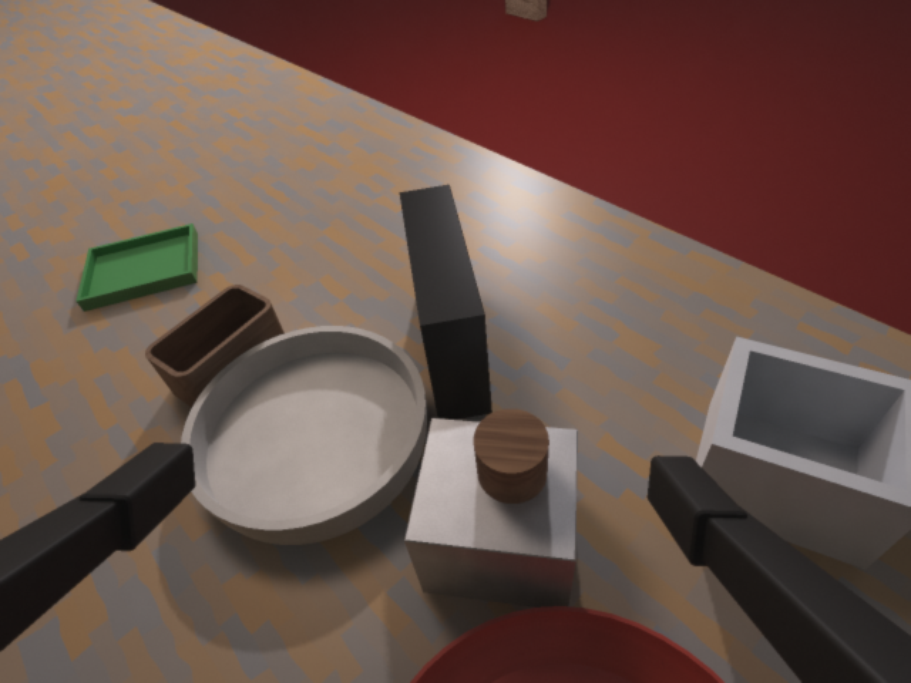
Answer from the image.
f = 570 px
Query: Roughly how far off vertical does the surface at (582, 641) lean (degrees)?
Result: 48°
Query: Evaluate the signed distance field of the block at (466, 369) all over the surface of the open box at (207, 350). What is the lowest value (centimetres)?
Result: 9.4 centimetres
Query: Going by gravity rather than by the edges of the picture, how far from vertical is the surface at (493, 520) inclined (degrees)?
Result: 90°
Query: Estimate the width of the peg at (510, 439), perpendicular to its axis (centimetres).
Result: 3.0 centimetres
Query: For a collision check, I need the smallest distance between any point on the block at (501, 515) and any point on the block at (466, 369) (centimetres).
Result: 3.7 centimetres
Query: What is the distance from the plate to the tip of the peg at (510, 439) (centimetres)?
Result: 2.5 centimetres
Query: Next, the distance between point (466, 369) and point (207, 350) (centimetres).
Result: 19.1 centimetres
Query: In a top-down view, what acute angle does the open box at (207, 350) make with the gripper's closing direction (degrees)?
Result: 56°
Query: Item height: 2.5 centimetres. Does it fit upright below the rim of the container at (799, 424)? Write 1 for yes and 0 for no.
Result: 1
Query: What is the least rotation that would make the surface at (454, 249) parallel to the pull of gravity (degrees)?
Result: 90°
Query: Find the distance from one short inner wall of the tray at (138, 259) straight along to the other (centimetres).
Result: 8.0 centimetres
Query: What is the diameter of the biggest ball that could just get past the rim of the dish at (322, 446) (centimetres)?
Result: 12.7 centimetres
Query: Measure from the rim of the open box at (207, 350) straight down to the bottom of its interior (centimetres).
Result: 3.4 centimetres
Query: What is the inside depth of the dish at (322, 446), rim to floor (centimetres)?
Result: 1.8 centimetres
